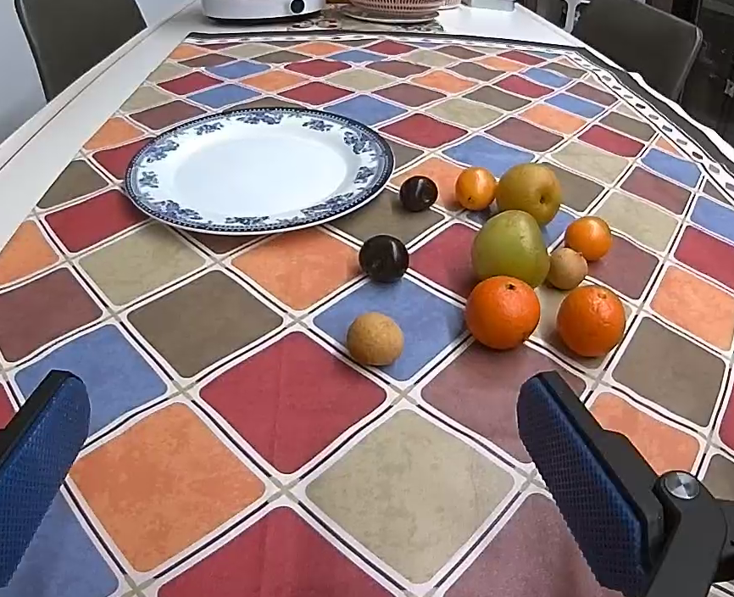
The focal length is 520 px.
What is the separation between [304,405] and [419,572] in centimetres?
9.9

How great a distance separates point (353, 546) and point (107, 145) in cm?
43.3

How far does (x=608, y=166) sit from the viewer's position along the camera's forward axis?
461 mm

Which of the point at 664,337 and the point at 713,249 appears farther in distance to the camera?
the point at 713,249

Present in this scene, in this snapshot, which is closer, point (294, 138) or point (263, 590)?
point (263, 590)

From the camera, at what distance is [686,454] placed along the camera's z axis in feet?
0.74

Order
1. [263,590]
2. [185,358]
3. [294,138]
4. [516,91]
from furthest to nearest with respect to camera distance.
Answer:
[516,91] → [294,138] → [185,358] → [263,590]

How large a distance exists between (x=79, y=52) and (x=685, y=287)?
1.04m

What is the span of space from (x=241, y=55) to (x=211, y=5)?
24.9 cm

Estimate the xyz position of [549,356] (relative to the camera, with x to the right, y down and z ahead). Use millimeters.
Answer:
(102, 34, 278)

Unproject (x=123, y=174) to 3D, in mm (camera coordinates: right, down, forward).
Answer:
(-211, -105, 408)

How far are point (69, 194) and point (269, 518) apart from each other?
1.067 ft

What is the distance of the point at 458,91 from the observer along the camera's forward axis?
59.2cm

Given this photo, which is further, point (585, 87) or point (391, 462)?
point (585, 87)

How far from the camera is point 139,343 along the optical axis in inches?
10.52

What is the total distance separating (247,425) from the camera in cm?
23.6

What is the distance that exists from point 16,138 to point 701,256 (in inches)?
26.80

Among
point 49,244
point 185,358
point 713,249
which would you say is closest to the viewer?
point 185,358

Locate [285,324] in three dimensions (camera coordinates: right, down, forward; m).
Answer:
(-0.045, 0.015, 0.288)

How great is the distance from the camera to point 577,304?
0.27 meters

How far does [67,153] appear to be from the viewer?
17.13 inches

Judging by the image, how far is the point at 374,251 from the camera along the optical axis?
308 millimetres

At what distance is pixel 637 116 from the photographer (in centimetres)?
58.7
